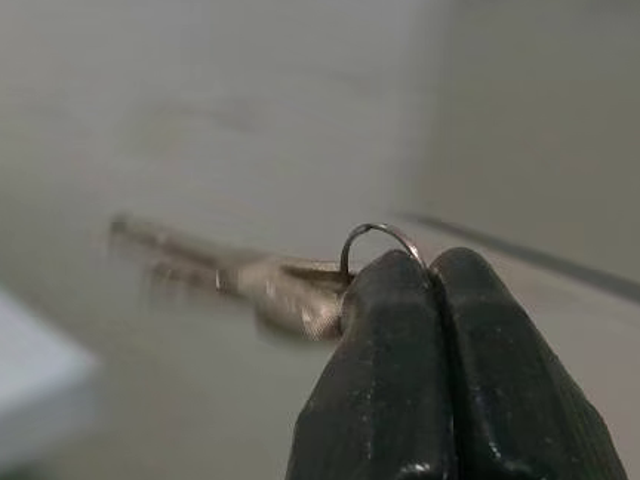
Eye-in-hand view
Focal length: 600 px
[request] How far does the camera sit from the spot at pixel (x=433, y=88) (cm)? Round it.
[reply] Roughly 29 centimetres.
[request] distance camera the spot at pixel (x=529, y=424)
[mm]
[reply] Roughly 58 millimetres.
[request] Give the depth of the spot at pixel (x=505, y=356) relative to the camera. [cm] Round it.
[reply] Roughly 7 centimetres.
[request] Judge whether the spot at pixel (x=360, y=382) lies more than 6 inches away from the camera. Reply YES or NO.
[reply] NO.
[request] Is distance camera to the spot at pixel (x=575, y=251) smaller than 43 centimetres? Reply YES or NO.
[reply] YES.
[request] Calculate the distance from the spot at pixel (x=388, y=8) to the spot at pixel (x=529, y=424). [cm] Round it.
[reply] Roughly 28 centimetres.
